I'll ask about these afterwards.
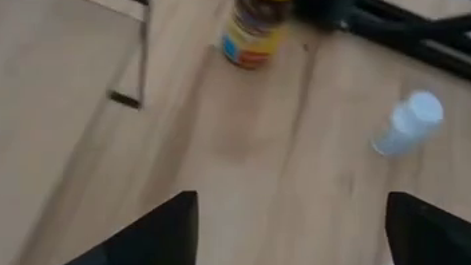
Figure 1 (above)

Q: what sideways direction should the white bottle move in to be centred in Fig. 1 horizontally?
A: left
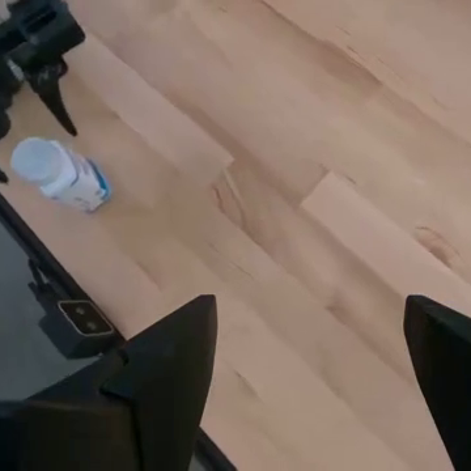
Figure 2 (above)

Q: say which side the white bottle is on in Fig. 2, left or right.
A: left
